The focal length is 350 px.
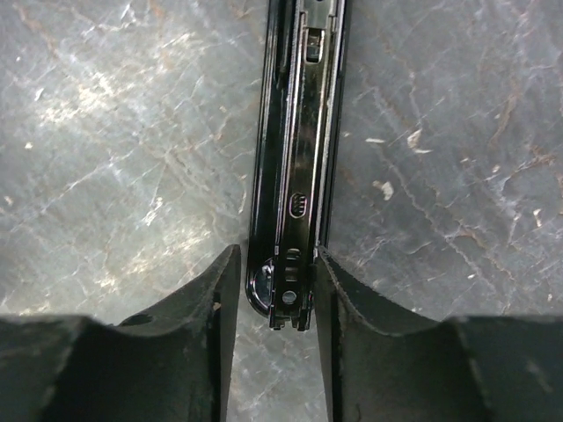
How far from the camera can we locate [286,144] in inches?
5.34

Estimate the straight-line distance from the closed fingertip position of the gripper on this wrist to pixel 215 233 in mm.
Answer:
29

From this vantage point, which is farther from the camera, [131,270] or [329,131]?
[131,270]

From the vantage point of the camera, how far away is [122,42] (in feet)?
0.446

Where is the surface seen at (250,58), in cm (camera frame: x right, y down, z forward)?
(-1.2, -6.3, 14.0)

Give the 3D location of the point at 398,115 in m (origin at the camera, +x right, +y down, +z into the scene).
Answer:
(0.051, -0.042, 0.149)

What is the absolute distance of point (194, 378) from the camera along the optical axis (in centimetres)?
6.8

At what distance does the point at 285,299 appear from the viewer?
146 mm

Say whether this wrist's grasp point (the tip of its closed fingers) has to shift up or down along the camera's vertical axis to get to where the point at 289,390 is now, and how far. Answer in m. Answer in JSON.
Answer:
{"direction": "down", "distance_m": 0.076}

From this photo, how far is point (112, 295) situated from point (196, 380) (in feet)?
0.367

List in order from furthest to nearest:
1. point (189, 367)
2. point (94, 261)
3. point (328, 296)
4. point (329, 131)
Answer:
point (94, 261) > point (329, 131) > point (328, 296) > point (189, 367)

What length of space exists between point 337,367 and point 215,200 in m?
0.090

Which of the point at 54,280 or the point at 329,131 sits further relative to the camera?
the point at 54,280

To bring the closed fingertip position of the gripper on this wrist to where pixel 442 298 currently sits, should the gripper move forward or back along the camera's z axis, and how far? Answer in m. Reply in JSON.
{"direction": "forward", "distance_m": 0.022}

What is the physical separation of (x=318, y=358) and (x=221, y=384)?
0.088 m

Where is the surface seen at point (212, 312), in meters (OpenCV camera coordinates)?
(-0.017, 0.025, 0.085)

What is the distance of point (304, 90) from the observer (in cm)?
13.1

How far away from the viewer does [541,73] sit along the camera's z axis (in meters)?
0.148

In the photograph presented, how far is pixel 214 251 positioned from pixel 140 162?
51 mm

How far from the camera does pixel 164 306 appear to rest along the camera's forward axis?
85 millimetres

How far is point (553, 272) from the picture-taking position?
0.171m

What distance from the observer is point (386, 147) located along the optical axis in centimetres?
15.2

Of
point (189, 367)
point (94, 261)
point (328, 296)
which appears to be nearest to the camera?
point (189, 367)

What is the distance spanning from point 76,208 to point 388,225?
5.54 inches

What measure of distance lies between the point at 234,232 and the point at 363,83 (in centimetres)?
8.6

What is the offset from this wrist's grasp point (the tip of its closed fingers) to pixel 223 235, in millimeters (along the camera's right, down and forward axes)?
(-24, -7, 8)
